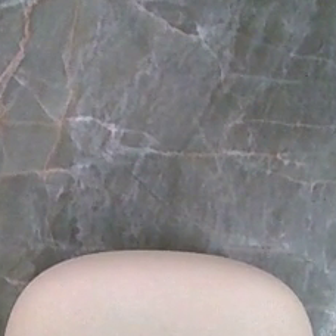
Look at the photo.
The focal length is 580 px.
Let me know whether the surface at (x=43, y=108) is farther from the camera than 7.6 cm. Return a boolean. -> true
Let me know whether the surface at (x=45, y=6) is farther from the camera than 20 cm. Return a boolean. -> false
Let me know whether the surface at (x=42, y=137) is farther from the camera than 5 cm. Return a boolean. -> true
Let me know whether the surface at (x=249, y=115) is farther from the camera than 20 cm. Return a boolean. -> false
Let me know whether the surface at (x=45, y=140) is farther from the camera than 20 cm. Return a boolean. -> false
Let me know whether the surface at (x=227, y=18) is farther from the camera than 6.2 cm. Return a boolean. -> true
